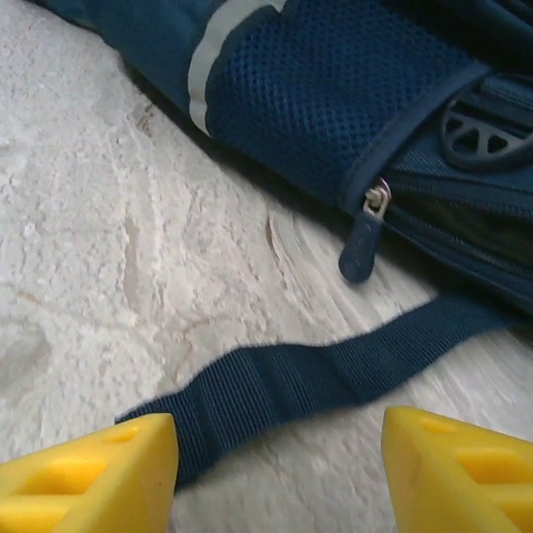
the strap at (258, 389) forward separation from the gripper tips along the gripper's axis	2 centimeters
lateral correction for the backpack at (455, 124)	right
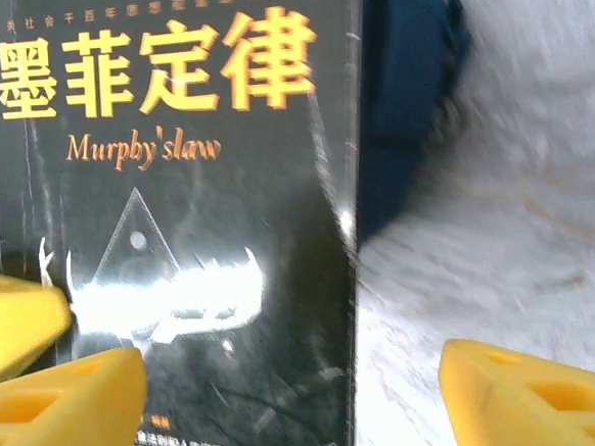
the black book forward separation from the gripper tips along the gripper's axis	4 centimeters
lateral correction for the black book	left
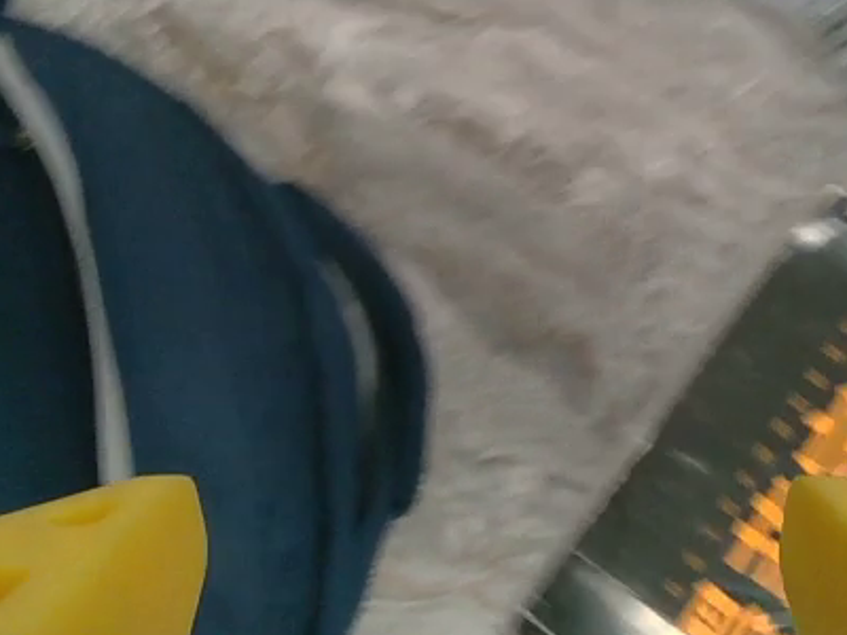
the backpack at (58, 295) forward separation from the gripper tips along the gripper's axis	15 centimeters
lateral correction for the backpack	left
